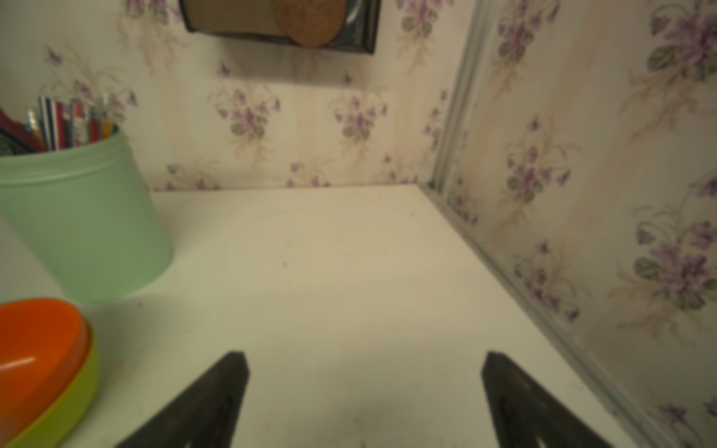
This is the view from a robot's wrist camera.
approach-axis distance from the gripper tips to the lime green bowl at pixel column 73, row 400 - 0.034 m
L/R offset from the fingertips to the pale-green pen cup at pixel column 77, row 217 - Left by 0.260 m
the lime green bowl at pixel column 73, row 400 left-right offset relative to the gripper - Left by 0.187 m
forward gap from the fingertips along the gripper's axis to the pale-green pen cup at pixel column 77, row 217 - 0.142 m
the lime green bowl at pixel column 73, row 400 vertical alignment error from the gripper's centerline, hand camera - Down by 0.081 m
